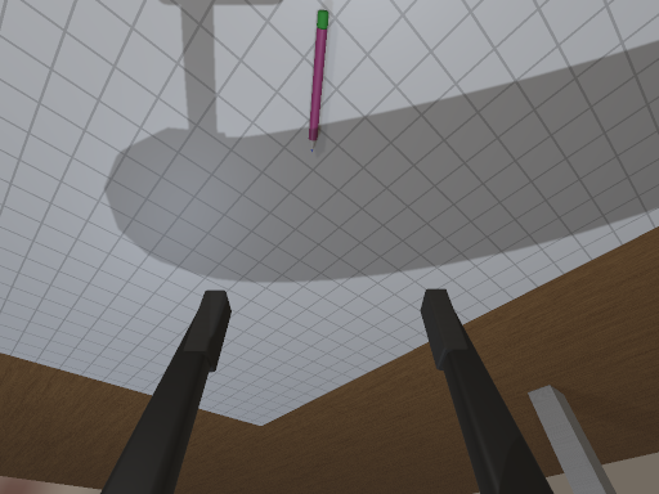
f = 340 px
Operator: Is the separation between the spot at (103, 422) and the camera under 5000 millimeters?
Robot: yes
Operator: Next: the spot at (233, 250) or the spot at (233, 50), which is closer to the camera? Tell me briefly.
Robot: The spot at (233, 50) is nearer the lens.
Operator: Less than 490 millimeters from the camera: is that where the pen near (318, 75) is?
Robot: yes
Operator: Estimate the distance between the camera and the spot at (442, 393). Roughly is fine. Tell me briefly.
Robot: It's roughly 2102 millimeters from the lens.
